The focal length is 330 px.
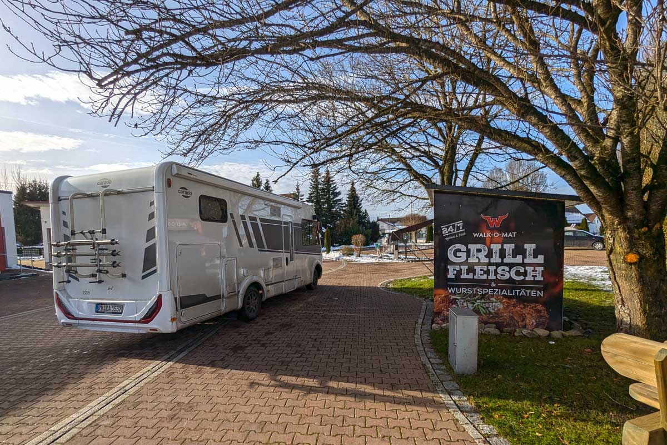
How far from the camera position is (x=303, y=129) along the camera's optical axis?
18.6 feet

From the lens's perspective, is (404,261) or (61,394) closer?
(61,394)

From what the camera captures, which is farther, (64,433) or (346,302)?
(346,302)

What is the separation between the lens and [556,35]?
14.1ft

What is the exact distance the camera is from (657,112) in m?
4.66

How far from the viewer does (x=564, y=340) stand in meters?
5.52

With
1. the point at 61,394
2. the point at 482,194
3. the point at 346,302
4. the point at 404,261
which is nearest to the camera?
the point at 61,394

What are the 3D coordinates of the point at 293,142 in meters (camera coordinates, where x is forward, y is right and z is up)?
(5.61, -0.68, 1.35)

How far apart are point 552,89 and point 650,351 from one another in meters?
4.15

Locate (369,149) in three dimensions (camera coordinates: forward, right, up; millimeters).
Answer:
(5938, 638, 1301)

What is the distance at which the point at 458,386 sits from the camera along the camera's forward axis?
4.06 meters

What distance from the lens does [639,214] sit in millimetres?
4625

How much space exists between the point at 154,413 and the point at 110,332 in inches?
161

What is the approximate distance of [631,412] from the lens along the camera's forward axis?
3.42m

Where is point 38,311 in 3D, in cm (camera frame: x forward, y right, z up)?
(878, -776, -235)

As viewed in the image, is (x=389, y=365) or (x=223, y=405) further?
(x=389, y=365)

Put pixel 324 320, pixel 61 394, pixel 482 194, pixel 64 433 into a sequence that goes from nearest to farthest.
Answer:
1. pixel 64 433
2. pixel 61 394
3. pixel 482 194
4. pixel 324 320

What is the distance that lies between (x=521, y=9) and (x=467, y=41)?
0.79 metres

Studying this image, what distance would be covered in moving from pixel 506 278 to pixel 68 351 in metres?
7.68

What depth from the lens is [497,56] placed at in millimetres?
4547

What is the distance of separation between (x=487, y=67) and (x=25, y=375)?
8586 mm

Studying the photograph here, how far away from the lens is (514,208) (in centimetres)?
597

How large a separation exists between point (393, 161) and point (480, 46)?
7281mm
